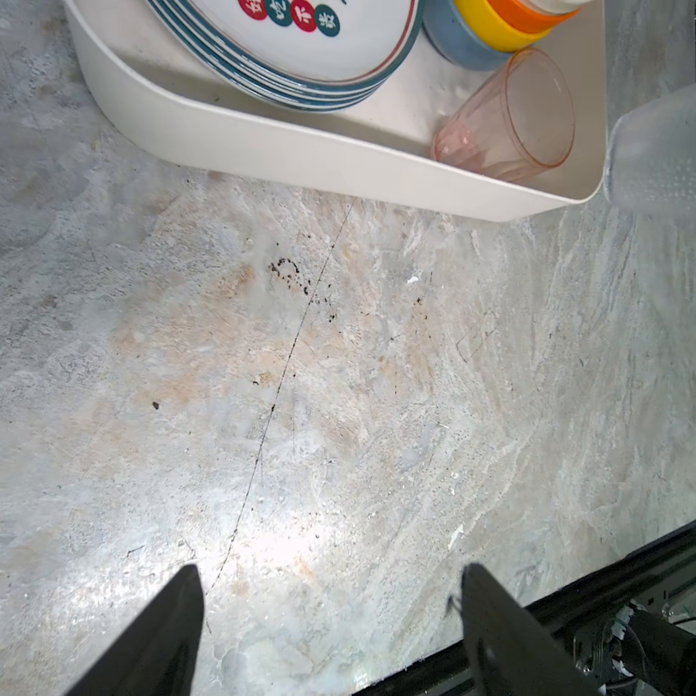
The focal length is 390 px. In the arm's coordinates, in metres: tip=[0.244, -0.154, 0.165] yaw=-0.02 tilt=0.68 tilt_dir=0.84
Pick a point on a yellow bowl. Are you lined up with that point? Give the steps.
Yellow bowl: at (488, 25)
Going straight down, the gripper lands at: (202, 457)
Error right in the picture ≈ 0.180 m
Error up in the picture ≈ 0.273 m
Picture right, in the arm's axes = (cos(yaw), sin(yaw)) = (cos(-0.02), sin(-0.02)) = (1.000, -0.020)
Picture up, in the arm's axes = (-sin(yaw), cos(yaw)) = (0.020, 1.000)
Move = error right · picture right + error up · picture up = 0.180 · (1.000, -0.020) + 0.273 · (0.020, 1.000) = (0.185, 0.269) m
New position = tip + move = (0.244, -0.154) + (0.185, 0.269) = (0.429, 0.115) m
Length of the move = √(0.185² + 0.269²) = 0.326 m
Lined up (within 0.02 m)? 0.326 ≥ 0.02, so no
